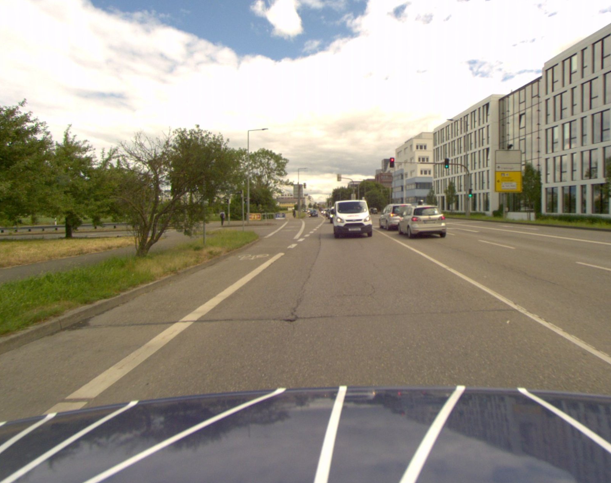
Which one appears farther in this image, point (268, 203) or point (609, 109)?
point (268, 203)

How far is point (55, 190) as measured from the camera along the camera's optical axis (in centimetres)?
1783

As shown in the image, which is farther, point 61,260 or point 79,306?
point 61,260

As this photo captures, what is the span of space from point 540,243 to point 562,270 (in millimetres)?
5913

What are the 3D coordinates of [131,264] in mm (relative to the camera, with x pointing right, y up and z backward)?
(-4149, -526, -9112)

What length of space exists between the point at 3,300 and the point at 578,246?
49.8ft

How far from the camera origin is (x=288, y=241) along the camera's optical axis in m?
18.3

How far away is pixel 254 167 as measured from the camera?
69648 mm

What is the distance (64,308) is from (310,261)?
6.53 meters

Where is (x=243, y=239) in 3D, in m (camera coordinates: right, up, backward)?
(-2.80, 0.12, -16.83)

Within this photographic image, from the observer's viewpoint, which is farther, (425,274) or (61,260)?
(61,260)

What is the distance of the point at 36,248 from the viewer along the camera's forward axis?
565 inches

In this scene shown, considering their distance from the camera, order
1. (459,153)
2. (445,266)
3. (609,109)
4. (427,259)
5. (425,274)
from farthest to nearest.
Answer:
(459,153) > (609,109) > (427,259) > (445,266) > (425,274)

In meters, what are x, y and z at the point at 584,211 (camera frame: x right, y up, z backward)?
(29.21, 3.05, -33.13)

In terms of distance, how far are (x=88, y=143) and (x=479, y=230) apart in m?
24.0

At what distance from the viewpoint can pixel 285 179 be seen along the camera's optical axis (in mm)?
67596

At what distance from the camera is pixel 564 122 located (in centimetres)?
3463

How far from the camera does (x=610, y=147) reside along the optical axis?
29.0 meters

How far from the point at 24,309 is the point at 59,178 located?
1492 cm

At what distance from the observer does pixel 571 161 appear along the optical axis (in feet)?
112

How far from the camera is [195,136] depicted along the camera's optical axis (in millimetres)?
10019

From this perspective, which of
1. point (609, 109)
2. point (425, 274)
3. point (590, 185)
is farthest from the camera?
point (590, 185)

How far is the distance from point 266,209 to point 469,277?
51.9m
